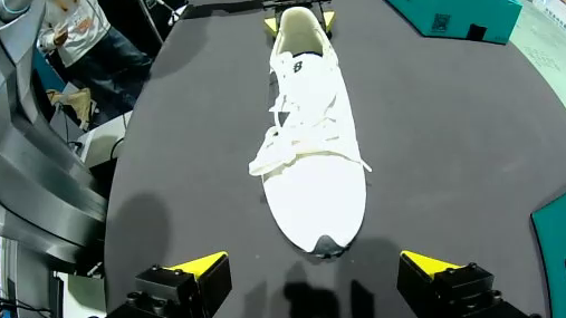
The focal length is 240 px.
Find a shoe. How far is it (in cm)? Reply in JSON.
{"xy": [307, 163], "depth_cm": 20.6}
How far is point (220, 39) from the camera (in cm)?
44.2
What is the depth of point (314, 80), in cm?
22.9
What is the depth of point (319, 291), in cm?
21.3
